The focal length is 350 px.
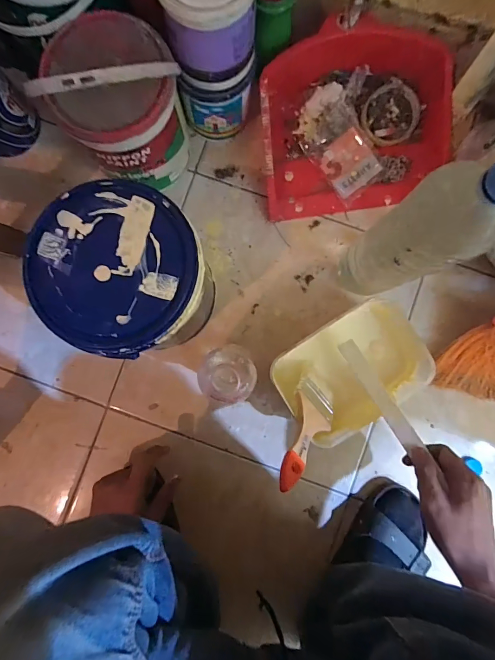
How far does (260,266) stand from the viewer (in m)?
0.562

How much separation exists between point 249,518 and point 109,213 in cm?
46.5

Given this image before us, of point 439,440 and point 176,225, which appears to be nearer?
point 176,225

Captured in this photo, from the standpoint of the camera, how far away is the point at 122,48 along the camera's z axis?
0.407m

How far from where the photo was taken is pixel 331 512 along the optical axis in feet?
1.813

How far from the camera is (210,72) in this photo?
42.0cm

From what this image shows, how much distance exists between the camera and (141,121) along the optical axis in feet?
1.312

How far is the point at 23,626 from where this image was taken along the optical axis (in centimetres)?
14.9

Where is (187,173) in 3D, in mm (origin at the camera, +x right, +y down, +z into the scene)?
(-97, -254, 563)

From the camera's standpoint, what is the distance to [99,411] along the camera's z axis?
0.565m

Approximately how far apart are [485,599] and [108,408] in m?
0.494

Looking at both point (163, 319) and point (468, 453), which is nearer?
point (163, 319)

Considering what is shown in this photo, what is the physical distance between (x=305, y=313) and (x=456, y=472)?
281 mm

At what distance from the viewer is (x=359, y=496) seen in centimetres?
55.4

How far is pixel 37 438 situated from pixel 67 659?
46.9 centimetres

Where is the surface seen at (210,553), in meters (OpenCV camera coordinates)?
(-0.055, 0.331, 0.531)

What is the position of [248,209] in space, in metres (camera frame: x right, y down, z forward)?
(0.002, -0.194, 0.563)

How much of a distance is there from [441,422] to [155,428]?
447mm

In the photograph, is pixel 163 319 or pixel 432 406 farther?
pixel 432 406

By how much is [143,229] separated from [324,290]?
0.309m

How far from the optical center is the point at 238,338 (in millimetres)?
564
